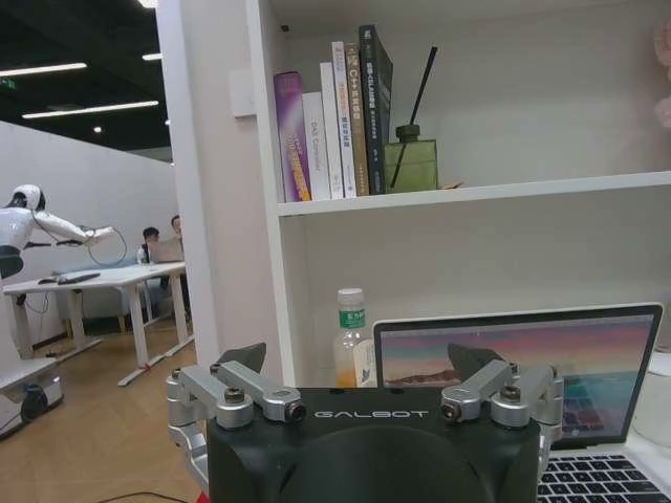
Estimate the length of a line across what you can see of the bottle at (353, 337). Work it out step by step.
Physical span ≈ 4.9 cm
Opposite edges: (336, 337), (367, 337)
Apparent span = 367 - 336 = 31 px
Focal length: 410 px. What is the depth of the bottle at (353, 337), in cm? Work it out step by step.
Distance = focal length · physical span / apparent span = 410 · 4.9 / 31 = 64.8 cm
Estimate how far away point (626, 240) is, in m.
0.804
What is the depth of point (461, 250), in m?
0.829
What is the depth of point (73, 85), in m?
5.934
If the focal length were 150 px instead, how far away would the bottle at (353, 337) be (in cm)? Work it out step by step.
Distance = focal length · physical span / apparent span = 150 · 4.9 / 31 = 23.7 cm
